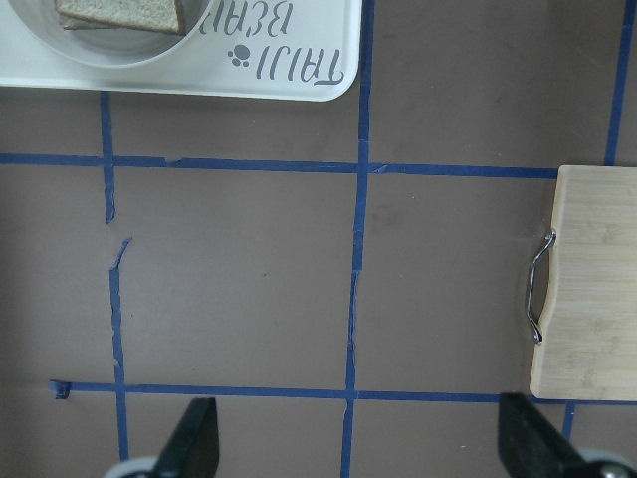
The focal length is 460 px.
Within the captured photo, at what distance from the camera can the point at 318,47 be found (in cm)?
42.3

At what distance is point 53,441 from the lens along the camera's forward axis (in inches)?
19.83

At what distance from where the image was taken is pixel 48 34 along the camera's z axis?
0.413 m

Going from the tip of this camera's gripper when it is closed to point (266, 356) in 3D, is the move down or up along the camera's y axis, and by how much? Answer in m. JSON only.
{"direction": "down", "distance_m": 0.065}

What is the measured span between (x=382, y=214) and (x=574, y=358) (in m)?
0.243

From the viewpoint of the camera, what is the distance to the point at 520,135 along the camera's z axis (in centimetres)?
44.0

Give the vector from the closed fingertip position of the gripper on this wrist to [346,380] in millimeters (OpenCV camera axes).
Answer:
(16, 92, 329)

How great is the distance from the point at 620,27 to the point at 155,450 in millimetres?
629

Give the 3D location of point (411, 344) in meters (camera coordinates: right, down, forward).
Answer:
(0.094, 0.109, 0.481)

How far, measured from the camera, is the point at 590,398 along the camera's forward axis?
475 millimetres

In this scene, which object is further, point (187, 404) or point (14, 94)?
point (187, 404)

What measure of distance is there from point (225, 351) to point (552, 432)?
1.319 ft

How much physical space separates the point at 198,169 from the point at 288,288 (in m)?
0.146

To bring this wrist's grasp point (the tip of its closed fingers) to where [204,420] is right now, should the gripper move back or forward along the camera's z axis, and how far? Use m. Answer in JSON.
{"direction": "back", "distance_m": 0.030}

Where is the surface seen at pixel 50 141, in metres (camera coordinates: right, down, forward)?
(-0.258, -0.093, 0.440)

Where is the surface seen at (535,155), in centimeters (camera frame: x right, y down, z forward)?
(20.6, -8.0, 44.3)

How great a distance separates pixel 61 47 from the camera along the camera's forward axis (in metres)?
0.415

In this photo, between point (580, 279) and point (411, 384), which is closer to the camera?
point (580, 279)

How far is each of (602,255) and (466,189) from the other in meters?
0.143

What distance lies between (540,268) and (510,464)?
366 mm

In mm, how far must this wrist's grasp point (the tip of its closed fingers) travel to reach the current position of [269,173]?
318

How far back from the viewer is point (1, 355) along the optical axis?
48.1cm

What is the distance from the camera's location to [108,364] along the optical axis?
1.586ft

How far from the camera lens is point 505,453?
0.461 ft
